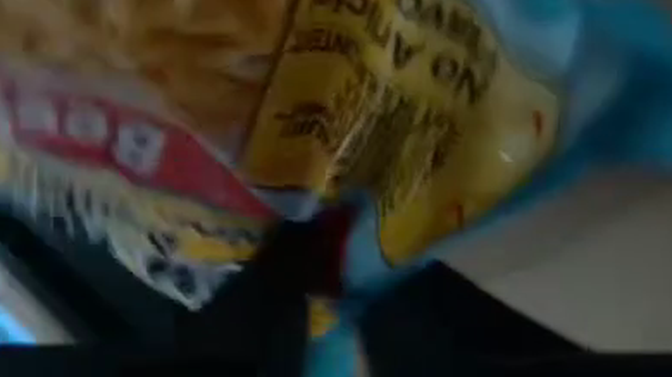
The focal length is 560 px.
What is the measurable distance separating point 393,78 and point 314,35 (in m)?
0.015

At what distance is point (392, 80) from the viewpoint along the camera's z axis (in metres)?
0.089

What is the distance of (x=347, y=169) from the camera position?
3.77 inches

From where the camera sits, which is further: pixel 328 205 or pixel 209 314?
pixel 328 205

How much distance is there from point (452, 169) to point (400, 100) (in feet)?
0.045

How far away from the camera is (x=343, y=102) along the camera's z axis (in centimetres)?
9.2

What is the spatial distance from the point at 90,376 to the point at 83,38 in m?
0.086

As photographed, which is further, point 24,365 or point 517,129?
point 517,129

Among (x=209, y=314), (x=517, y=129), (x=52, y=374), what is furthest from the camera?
(x=517, y=129)

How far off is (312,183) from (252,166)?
0.037 feet

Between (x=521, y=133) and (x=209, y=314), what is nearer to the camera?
(x=209, y=314)

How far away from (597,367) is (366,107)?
2.32 inches

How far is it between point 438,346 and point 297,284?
0.068 feet

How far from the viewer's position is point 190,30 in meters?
0.097

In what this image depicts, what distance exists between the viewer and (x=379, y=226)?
97 mm

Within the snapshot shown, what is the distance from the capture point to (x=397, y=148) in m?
0.093

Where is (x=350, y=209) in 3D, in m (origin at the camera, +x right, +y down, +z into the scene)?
(0.002, 0.003, 0.099)

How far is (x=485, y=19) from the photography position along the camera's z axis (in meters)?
0.084

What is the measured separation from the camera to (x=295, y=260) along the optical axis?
0.084 meters

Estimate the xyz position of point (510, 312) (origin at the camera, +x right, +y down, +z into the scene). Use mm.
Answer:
(21, 15, 70)

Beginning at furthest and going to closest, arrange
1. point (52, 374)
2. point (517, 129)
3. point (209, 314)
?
1. point (517, 129)
2. point (209, 314)
3. point (52, 374)

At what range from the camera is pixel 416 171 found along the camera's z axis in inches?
3.67

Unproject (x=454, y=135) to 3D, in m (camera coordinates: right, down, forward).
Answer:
(0.018, -0.009, 0.090)
